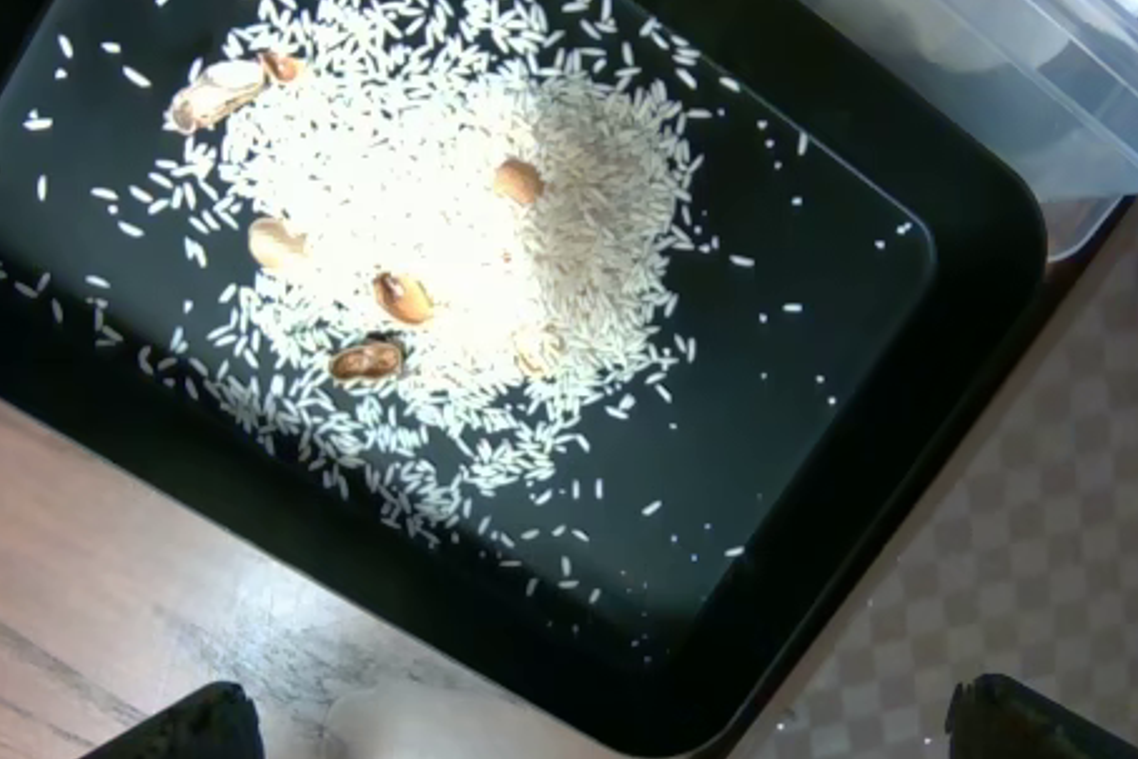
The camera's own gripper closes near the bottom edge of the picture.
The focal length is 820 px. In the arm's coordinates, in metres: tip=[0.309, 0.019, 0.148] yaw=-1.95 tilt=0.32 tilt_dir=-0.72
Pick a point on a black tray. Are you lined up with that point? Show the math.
Black tray: at (785, 467)
Where the gripper would land: (540, 468)
Gap right in the image ~ 0.076 m
Gap up in the image ~ 0.000 m
Image right, in the arm's axes = (cos(yaw), sin(yaw)) = (cos(-1.95), sin(-1.95)) = (-0.370, -0.929)
Image up, in the arm's axes = (-sin(yaw), cos(yaw)) = (0.929, -0.370)
Move = gap right * image right + gap up * image up = 0.076 * (-0.370, -0.929) + 0.000 * (0.929, -0.370) = (-0.028, -0.071) m
New position = tip + move = (0.309, 0.019) + (-0.028, -0.071) = (0.281, -0.052) m
Length of the move = sqrt((-0.028)**2 + (-0.071)**2) = 0.076 m
Lined up (within 0.02 m)? 0.076 >= 0.02, so no
